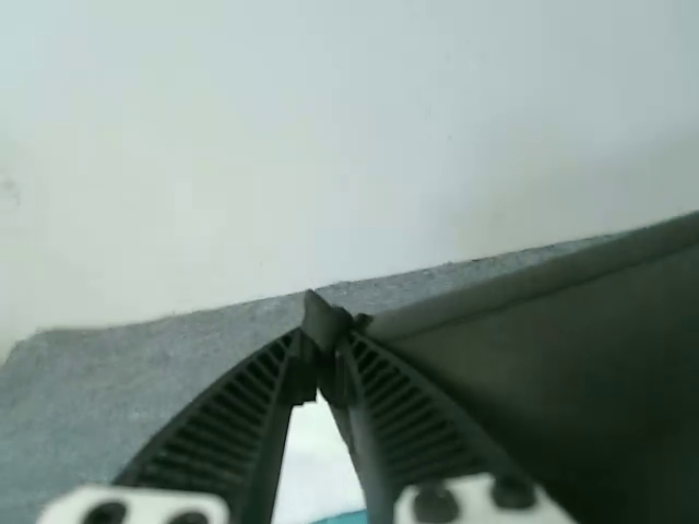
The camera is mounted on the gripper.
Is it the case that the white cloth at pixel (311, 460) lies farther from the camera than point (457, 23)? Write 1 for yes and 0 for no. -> 0
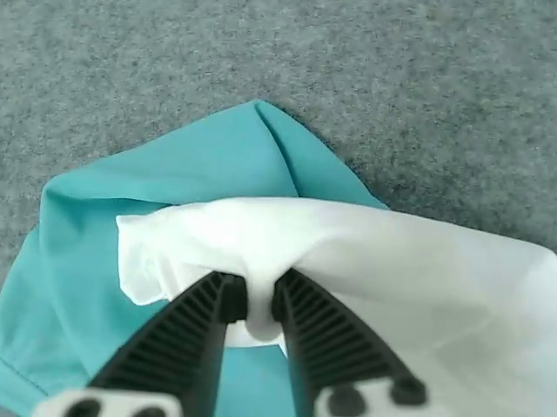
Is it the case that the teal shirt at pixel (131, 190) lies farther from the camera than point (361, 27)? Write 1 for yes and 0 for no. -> 0
